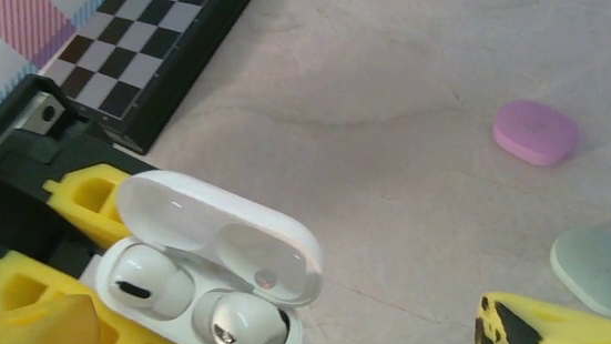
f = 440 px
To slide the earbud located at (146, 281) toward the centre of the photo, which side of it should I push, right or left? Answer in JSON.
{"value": "left"}
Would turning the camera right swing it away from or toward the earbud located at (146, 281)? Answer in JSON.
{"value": "away from"}
